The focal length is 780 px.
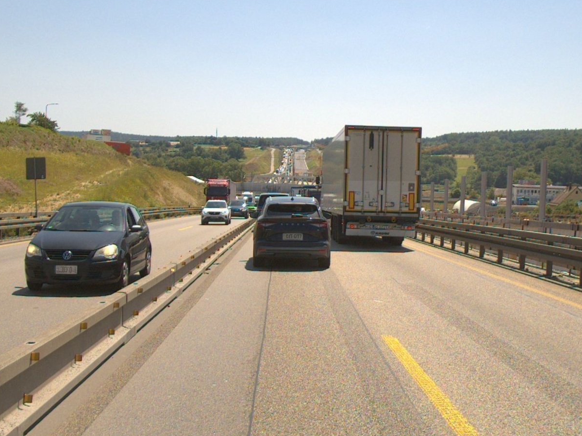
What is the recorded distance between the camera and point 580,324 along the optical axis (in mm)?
10316

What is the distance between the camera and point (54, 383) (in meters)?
5.95

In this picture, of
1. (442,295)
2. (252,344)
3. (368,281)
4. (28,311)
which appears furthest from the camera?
(368,281)

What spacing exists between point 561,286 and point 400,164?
38.1 feet

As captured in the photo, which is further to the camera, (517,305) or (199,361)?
(517,305)

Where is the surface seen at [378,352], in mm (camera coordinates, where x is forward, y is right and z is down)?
(8069, 904, 1316)

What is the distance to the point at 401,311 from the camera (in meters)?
11.2

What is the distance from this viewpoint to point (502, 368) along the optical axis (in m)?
7.48

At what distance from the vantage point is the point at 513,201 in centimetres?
3786

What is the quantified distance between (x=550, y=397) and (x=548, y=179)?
92.1ft

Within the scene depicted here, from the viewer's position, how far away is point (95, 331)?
7321 millimetres

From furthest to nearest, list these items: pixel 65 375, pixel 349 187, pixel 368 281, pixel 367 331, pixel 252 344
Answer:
pixel 349 187, pixel 368 281, pixel 367 331, pixel 252 344, pixel 65 375

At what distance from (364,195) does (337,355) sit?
59.9 feet

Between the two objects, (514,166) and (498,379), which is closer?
(498,379)

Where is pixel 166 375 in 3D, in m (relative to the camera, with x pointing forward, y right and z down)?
(6.96, -1.10, 1.32)

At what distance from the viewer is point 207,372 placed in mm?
7055

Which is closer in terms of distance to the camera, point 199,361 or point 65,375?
point 65,375

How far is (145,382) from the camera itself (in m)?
6.69

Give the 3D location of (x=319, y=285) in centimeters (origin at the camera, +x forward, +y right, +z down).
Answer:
(1437, 52, 119)

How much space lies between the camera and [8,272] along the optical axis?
1605cm

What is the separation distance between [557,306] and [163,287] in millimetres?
5992

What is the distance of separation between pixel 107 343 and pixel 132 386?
50.0 inches

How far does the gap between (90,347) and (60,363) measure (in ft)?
2.94
